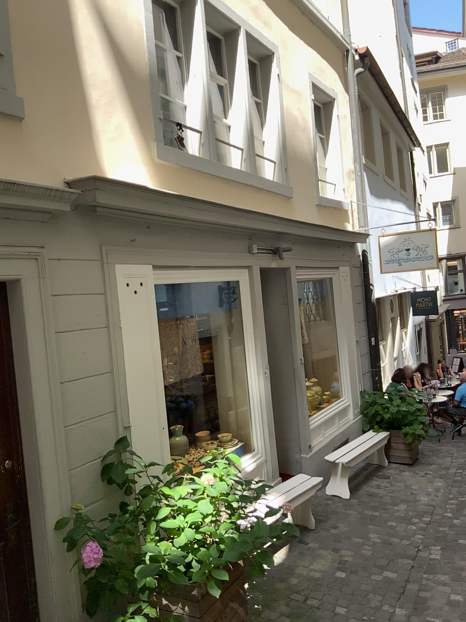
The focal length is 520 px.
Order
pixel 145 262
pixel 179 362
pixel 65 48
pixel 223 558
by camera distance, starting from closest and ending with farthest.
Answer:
pixel 223 558 < pixel 65 48 < pixel 145 262 < pixel 179 362

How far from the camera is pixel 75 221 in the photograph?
331cm

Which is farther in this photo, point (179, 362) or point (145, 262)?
point (179, 362)

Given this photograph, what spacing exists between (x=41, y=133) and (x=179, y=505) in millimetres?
2342

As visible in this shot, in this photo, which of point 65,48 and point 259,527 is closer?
point 259,527

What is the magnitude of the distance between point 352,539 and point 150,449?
226 centimetres

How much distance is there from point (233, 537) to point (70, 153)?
2.53 meters

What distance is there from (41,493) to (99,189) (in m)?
1.89

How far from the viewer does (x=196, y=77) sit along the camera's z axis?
15.4 ft

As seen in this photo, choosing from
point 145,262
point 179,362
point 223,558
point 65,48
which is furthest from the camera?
point 179,362

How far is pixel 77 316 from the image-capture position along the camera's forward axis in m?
3.30

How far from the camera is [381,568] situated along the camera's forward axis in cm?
418

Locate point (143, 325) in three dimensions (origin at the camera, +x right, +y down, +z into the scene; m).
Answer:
(-0.66, 0.12, 3.78)

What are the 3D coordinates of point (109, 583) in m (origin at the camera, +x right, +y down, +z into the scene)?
(-0.70, 1.54, 2.92)

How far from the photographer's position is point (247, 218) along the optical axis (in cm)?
476

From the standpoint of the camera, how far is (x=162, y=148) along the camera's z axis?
426 cm

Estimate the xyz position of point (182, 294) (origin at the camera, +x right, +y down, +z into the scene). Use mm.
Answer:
(-451, -132, 4500)

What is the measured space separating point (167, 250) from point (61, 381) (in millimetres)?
1459

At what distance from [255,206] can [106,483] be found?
2.83 metres

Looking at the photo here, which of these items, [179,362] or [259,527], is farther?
[179,362]

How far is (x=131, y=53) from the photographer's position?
3865mm

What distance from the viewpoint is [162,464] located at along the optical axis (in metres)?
3.56

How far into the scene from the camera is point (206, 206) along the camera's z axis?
424 centimetres
